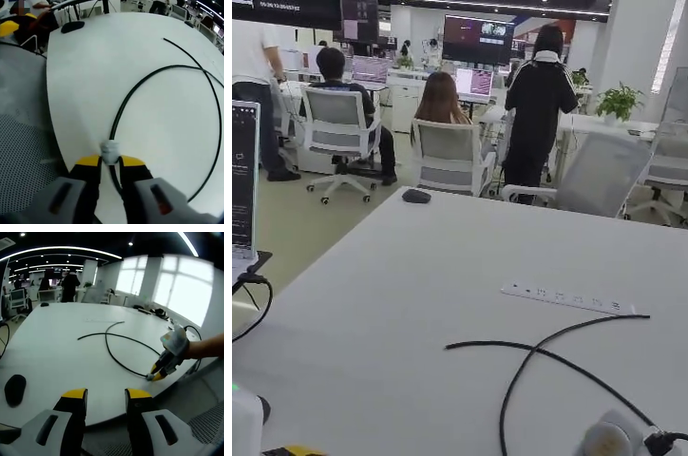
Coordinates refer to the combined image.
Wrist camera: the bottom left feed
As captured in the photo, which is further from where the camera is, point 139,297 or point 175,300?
point 139,297

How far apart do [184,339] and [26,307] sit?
3.37m

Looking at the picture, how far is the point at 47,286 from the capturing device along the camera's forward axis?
1.47m

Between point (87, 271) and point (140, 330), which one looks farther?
point (87, 271)

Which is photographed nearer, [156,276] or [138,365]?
[138,365]

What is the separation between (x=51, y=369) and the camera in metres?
0.26

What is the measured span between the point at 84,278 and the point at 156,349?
5.28 m

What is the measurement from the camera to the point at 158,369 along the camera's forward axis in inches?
12.43

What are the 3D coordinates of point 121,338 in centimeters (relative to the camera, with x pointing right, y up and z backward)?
(5.2, 2.9, -53.2)

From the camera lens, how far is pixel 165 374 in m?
0.27

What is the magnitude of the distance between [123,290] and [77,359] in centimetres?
382.7

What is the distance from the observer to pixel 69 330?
47.8 centimetres

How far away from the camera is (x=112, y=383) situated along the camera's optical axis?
0.28 metres

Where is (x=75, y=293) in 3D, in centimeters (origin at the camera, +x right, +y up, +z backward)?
(-102.2, 143.2, -237.4)

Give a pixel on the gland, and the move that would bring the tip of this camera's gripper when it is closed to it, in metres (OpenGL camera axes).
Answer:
(150,377), offset (0.139, -0.057, -0.200)

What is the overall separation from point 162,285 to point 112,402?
302.5 centimetres

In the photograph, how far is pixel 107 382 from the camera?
0.930 feet

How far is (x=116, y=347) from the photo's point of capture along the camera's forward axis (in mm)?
445
